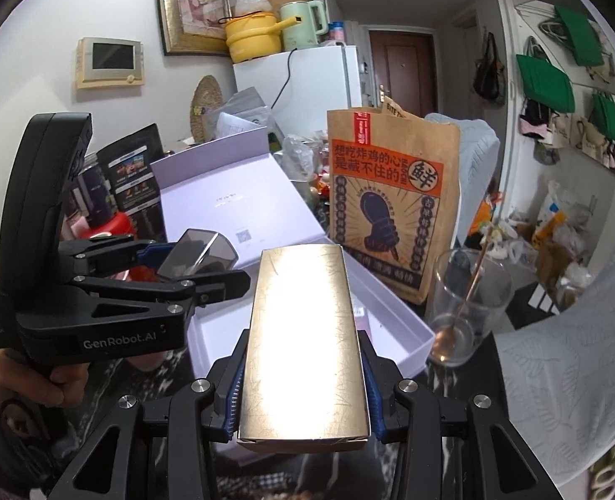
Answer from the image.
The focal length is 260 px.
the point at (x=293, y=275) range from camera (metres)	0.12
depth reading for the point at (x=233, y=412) (metres)	0.07
distance camera to the point at (x=419, y=349) (metres)	0.21
